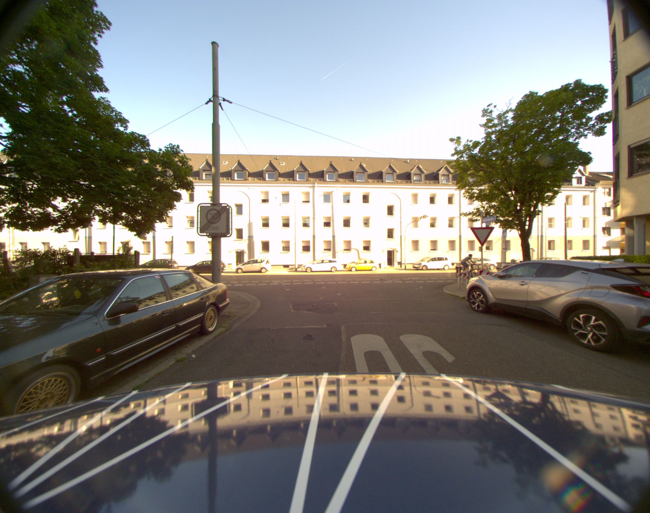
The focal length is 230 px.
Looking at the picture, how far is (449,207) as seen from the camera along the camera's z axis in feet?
98.5

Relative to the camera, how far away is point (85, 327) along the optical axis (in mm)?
2599

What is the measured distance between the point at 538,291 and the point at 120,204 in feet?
33.0

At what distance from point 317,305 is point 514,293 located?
17.9 feet

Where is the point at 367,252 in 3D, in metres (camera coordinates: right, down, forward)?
(5.31, -0.89, 29.25)

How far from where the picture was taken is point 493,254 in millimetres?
30597

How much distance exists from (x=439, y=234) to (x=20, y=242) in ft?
168

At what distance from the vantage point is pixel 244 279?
17.6 meters

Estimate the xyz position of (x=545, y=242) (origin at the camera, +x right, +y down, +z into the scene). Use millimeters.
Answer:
(29976, -2254, 31154)

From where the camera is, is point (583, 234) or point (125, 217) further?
point (583, 234)

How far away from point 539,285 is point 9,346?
796 centimetres

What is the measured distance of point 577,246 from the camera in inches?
1240

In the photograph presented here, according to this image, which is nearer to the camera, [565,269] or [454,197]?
[565,269]

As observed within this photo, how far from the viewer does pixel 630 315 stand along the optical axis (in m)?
3.38

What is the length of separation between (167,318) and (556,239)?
4406 centimetres

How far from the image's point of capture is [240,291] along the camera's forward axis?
11.7 meters

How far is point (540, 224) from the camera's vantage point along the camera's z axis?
31.0 metres

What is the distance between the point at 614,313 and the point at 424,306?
4438mm

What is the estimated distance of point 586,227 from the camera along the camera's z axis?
3194 cm

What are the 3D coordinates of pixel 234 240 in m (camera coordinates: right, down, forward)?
(-11.38, -2.33, 28.13)

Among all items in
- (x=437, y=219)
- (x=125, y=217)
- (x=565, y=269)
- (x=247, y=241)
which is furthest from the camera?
(x=437, y=219)

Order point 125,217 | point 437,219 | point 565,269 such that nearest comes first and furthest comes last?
point 565,269
point 125,217
point 437,219

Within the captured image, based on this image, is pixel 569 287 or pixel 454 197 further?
pixel 454 197
